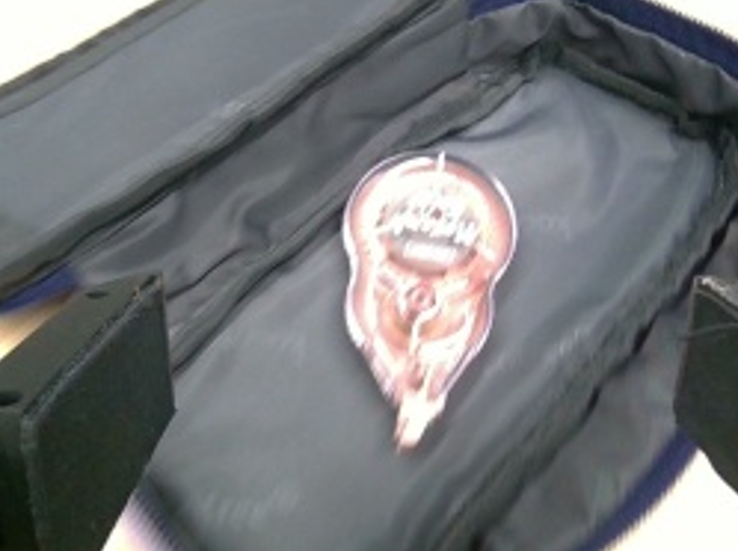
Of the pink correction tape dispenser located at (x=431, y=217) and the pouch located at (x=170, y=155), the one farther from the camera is the pink correction tape dispenser.
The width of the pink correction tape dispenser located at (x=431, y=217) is 0.04 m.
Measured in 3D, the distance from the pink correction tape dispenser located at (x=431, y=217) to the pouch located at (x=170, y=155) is 0.09 m.
